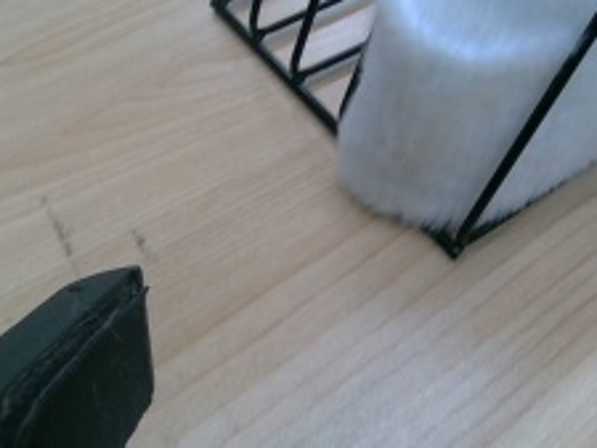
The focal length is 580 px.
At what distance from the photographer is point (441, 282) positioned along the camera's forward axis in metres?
0.174

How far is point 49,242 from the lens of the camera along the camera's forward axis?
19.8 cm

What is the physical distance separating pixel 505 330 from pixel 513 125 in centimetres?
5.9

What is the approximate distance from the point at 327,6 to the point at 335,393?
0.172 metres

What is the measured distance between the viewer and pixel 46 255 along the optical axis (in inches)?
7.66

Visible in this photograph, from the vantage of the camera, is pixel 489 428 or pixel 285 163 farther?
pixel 285 163

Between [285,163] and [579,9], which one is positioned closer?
[579,9]

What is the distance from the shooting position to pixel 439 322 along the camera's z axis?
167 mm

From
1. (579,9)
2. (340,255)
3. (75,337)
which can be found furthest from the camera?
(340,255)

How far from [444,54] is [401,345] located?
81 mm

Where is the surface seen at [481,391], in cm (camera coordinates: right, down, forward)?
(5.1, 4.6, 15.4)

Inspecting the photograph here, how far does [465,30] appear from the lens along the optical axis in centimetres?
14.2

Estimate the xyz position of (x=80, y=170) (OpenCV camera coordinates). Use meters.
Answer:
(-0.077, -0.019, 0.214)

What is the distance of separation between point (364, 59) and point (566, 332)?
0.324ft

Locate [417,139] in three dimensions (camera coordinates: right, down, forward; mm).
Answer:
(34, -24, 163)

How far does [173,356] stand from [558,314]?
0.375 feet

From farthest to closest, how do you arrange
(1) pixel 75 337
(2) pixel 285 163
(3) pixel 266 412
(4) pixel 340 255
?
(2) pixel 285 163
(4) pixel 340 255
(3) pixel 266 412
(1) pixel 75 337

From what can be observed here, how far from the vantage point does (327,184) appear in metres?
0.200

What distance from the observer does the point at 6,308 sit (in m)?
0.185

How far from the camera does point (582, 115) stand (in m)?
0.166

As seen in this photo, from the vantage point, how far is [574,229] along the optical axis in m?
0.180

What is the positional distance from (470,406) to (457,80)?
87 millimetres

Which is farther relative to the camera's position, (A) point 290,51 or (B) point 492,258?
(A) point 290,51
